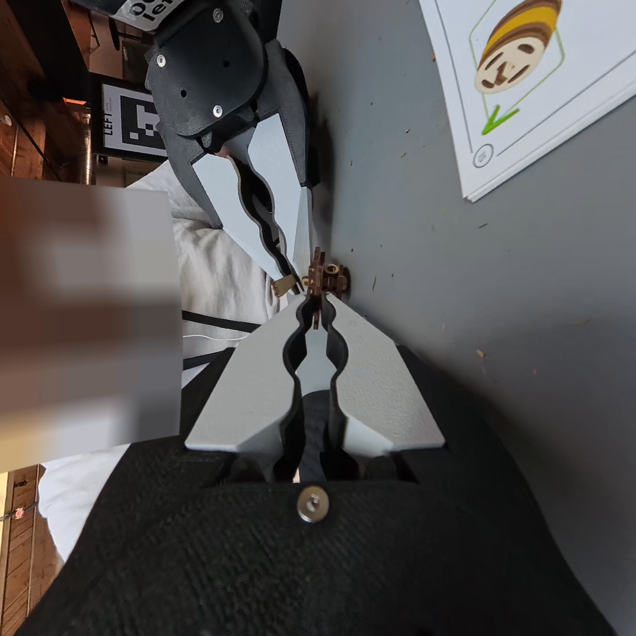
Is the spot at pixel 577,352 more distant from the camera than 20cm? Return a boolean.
false
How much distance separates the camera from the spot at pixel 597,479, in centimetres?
~6.4cm
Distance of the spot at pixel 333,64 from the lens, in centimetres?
~17.2cm
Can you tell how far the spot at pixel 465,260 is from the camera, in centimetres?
~9.3cm
